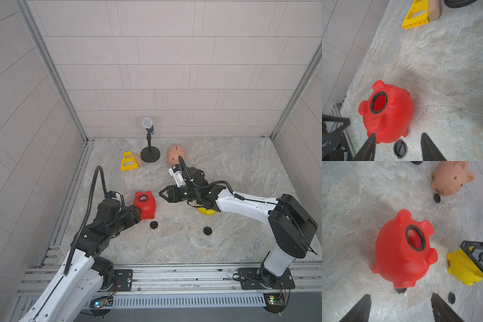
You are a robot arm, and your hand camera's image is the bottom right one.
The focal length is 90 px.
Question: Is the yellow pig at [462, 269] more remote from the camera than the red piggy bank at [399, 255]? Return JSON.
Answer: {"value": true}

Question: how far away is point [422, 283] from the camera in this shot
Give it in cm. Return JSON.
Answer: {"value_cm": 25.2}

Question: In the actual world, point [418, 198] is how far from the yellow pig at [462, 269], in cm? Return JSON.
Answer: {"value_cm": 25.6}

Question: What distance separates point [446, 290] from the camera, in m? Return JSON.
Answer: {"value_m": 0.308}

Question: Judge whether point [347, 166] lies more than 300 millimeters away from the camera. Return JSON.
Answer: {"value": false}

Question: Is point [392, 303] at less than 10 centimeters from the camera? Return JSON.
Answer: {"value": false}

